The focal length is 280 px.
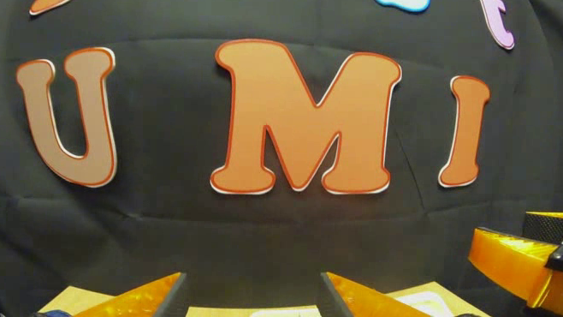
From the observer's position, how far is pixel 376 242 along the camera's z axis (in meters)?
0.58

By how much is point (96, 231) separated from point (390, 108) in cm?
71.6

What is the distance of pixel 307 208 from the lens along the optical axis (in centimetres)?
54.0

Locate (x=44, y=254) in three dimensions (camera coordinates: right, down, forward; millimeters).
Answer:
(-626, 306, 484)

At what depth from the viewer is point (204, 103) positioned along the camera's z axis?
471 millimetres

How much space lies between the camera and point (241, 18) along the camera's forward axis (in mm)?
461

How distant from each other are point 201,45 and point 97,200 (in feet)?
1.40

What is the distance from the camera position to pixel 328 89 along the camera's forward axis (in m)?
0.49

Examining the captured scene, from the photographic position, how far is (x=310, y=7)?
1.579 feet

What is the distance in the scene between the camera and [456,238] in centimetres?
64.0

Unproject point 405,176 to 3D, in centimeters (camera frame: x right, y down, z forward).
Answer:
(27.6, 4.7, 56.1)

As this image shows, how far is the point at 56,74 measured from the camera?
405 millimetres

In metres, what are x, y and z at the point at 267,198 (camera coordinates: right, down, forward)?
(-0.026, 0.087, 0.519)

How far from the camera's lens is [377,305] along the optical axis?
0.333ft

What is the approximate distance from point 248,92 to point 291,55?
11.6cm

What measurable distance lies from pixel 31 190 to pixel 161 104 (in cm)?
43.1

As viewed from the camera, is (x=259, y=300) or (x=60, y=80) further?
(x=259, y=300)

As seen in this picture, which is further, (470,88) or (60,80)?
(470,88)

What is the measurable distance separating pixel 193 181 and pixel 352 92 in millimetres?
353

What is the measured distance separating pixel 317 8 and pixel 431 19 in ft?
0.97
